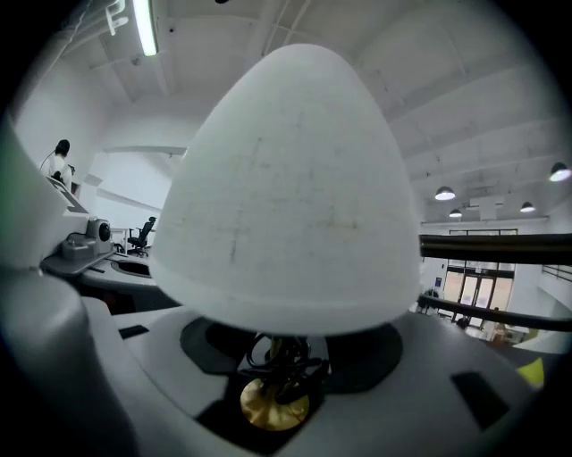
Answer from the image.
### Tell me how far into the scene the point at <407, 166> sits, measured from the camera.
3.24m.

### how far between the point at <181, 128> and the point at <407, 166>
5.87m.

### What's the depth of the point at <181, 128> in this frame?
1.69m.

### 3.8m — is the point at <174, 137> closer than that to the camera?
Yep.

